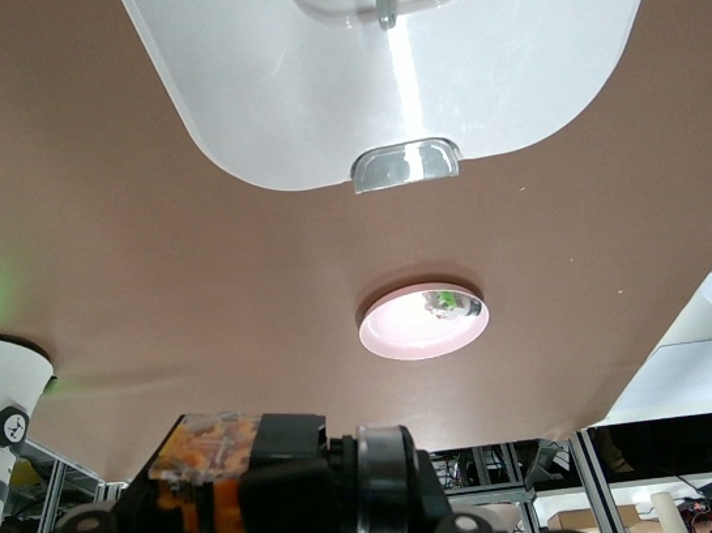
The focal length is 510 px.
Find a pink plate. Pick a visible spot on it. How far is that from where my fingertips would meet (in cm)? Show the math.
Where the fingertips would meet: at (291, 487), depth ~ 16.4 cm
Pink plate: at (425, 322), depth ~ 69.9 cm
Forward = object depth - fingertip depth = 69.9 - 16.4 = 53.5 cm
Right of the fingertips ~ 15.1 cm
Down from the fingertips ~ -2.6 cm
Straight-line distance = sqrt(forward**2 + right**2 + down**2) = sqrt(53.5**2 + 15.1**2 + (-2.6)**2) = 55.7 cm
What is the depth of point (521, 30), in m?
0.24
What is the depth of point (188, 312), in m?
0.68
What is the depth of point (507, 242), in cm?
59.6
